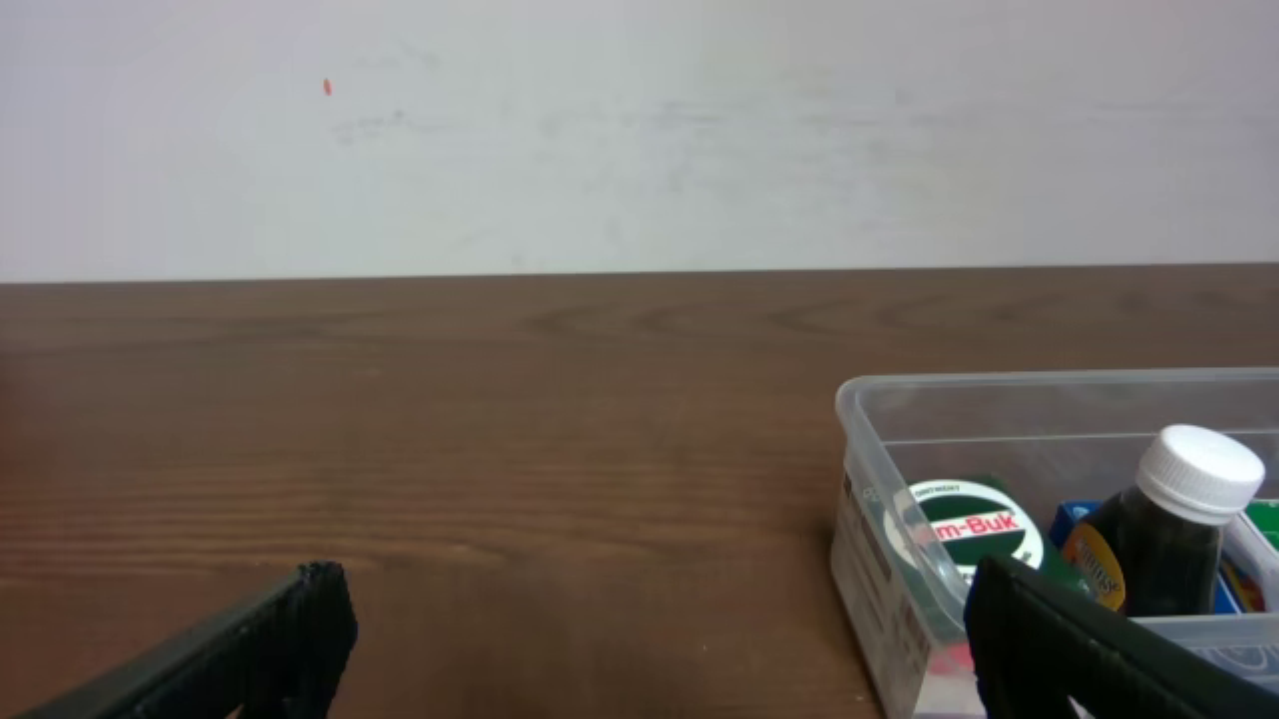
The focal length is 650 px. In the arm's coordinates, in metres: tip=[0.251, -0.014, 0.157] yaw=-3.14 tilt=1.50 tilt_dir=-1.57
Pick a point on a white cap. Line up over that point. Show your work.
White cap: pixel (1202, 472)
Where the gripper would land: below the image
Gap right in the image: about 0.180 m
Gap up in the image: about 0.095 m
Image right, in the arm's axes = (cos(yaw), sin(yaw)) = (cos(-3.14), sin(-3.14)) = (-1.000, -0.002)
Image up, in the arm's axes = (-sin(yaw), cos(yaw)) = (0.002, -1.000)
Move = gap right * image right + gap up * image up = 0.180 * (-1.000, -0.002) + 0.095 * (0.002, -1.000) = (-0.180, -0.095) m
Goal = tip + move = (0.251, -0.014) + (-0.180, -0.095) = (0.071, -0.109) m
Distance to move = sqrt((-0.180)^2 + (-0.095)^2) = 0.204 m
Already lined up (within 0.02 m)? 0.204 >= 0.02, so no
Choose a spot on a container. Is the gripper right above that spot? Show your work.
Container: pixel (1050, 430)
Where the gripper would land: below the image
Gap right in the image: about 0.190 m
Gap up in the image: about 0.177 m
Image right, in the arm's axes = (cos(yaw), sin(yaw)) = (cos(-3.14), sin(-3.14)) = (-1.000, -0.002)
Image up, in the arm's axes = (-sin(yaw), cos(yaw)) = (0.002, -1.000)
Move = gap right * image right + gap up * image up = 0.190 * (-1.000, -0.002) + 0.177 * (0.002, -1.000) = (-0.190, -0.177) m
Goal = tip + move = (0.251, -0.014) + (-0.190, -0.177) = (0.061, -0.191) m
Distance to move = sqrt((-0.190)^2 + (-0.177)^2) = 0.260 m
Lined up (within 0.02 m)? 0.260 >= 0.02, so no
